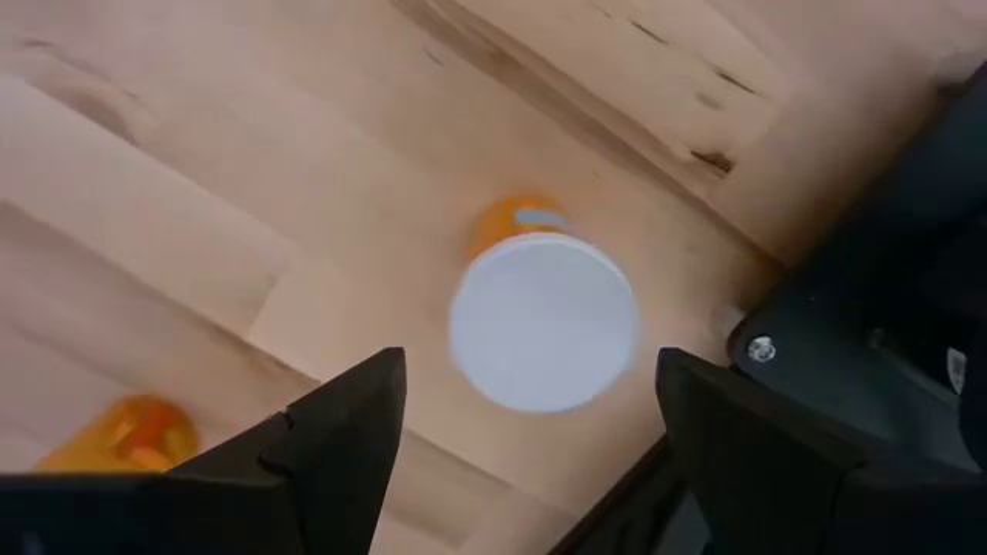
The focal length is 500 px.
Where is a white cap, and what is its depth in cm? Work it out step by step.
Location: (543, 313)
Edge pixels: (451, 322), (637, 322)
Size in the image = 637 - 451 = 186 px
True size ≈ 4.3 cm
Depth = focal length * true size / size in the image = 500 * 4.3 / 186 = 11.6 cm
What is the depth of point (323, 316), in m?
0.19
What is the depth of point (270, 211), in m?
0.17
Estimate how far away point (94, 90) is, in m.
0.16
